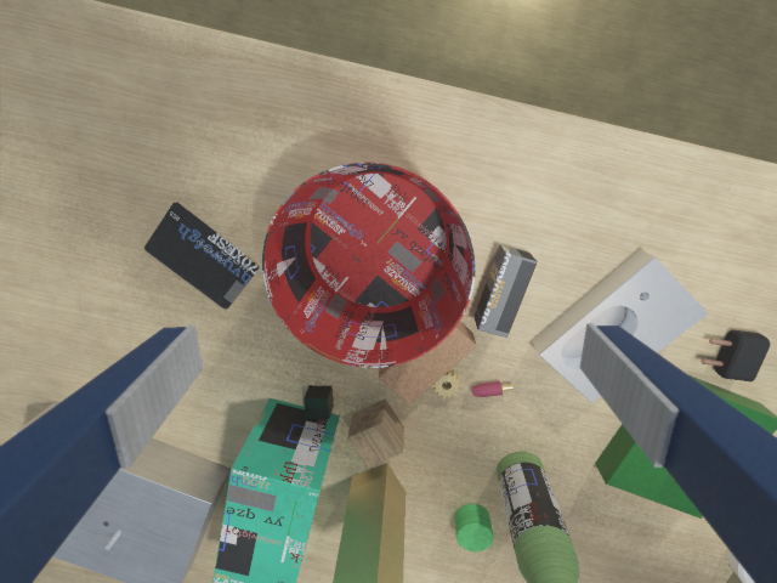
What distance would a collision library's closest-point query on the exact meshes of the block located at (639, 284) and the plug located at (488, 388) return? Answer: 38 mm
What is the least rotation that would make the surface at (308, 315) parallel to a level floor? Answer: 82°
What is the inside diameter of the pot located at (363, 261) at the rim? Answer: 134 mm
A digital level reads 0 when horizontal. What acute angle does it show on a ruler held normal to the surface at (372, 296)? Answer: 90°
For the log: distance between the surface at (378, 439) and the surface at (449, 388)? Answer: 77 mm
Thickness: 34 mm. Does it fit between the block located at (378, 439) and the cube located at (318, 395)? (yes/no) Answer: no
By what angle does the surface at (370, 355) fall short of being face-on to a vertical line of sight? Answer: 86°
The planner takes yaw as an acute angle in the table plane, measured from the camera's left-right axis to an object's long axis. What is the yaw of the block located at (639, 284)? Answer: 48°
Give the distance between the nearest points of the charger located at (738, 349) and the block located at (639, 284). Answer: 31 mm
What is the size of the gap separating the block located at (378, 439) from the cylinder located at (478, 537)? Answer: 110 mm
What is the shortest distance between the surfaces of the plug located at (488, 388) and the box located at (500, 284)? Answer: 54 mm
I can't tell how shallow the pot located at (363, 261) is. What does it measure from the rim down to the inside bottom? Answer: 79 mm
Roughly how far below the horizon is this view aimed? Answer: 70°
